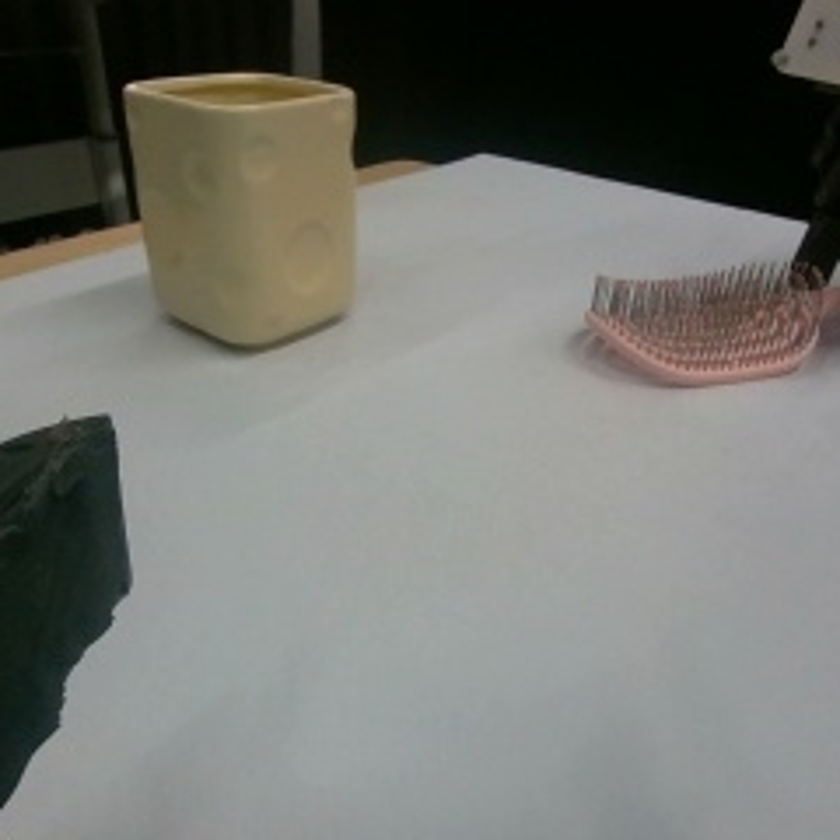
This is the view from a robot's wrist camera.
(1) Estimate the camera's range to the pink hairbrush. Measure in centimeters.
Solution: Seen from the camera, the pink hairbrush lies at a depth of 36.9 cm.
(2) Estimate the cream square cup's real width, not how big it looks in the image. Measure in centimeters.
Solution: A grasp on the cream square cup requires a jaw opening of about 9.8 cm.
